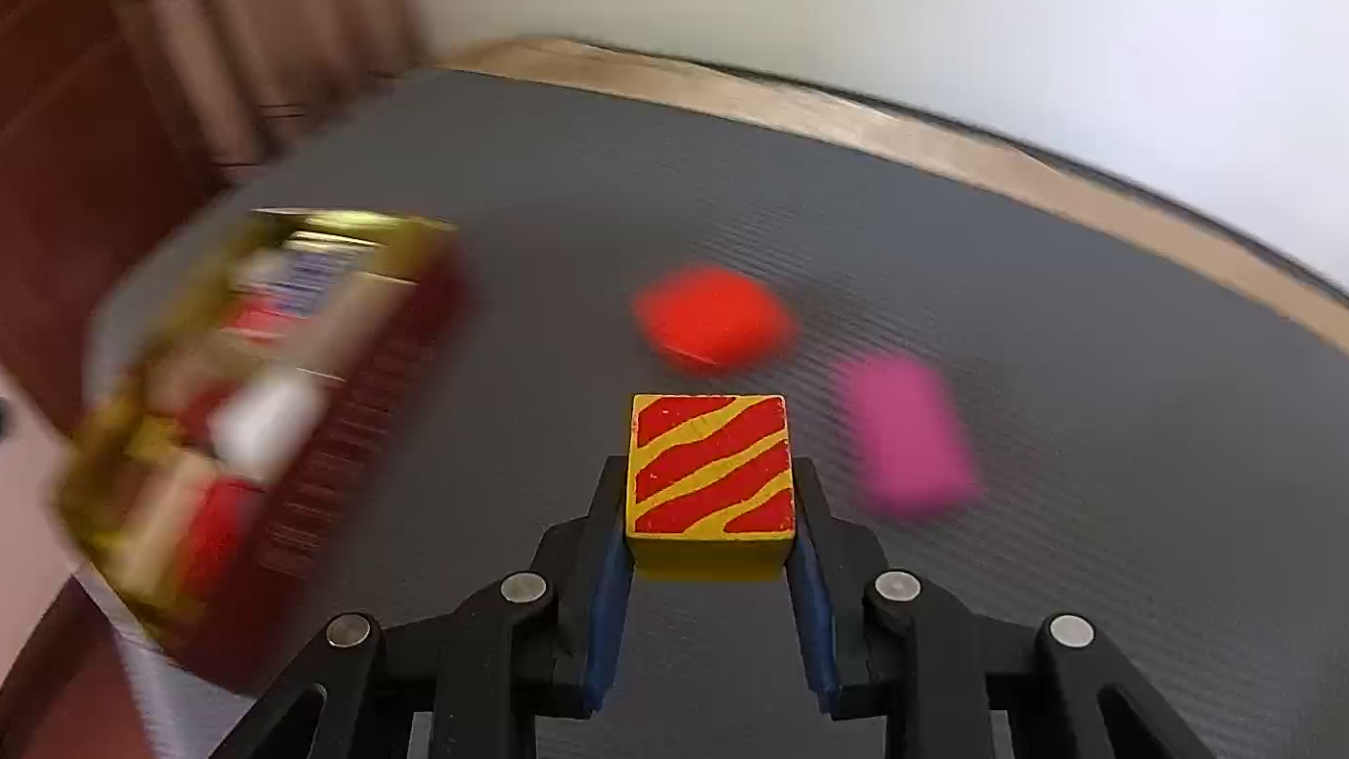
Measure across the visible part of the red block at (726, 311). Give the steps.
Physical size ~ 5.1 cm
Edges: (657, 352), (769, 287)
Size in the image = sqrt((769 - 657)**2 + (352 - 287)**2) = 129 px
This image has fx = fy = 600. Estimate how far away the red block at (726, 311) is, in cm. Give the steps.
Distance from the camera = focal length * physical size / size in the image = 600 * 5.1 / 129 = 23.7 cm
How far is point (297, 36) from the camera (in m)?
0.64
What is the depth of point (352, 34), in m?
0.69
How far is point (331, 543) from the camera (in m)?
0.19
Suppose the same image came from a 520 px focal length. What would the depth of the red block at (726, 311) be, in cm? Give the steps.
Distance from the camera = focal length * physical size / size in the image = 520 * 5.1 / 129 = 20.6 cm
